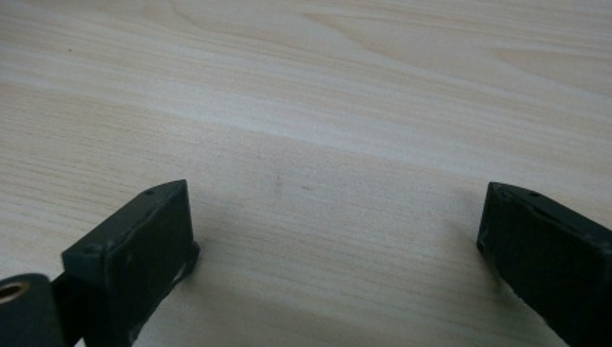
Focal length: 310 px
Please compare pixel x=46, y=136 and pixel x=387, y=317 and say which is nearer to the camera.
The closer one is pixel x=387, y=317.
How much extra distance from the camera does pixel x=494, y=109 have compared with pixel x=488, y=321? Measure in centimetres.
Around 3.4 centimetres, I think.
How far is pixel x=49, y=169 to pixel x=488, y=321? Measure in centimetres.
approx 15.2 centimetres
Along the viewing direction, how far away is pixel x=243, y=232? Measure in centimetres.
Roughly 10.1 centimetres from the viewpoint.
Is it more than 20 centimetres from the camera to pixel x=49, y=169? Yes or no?
no
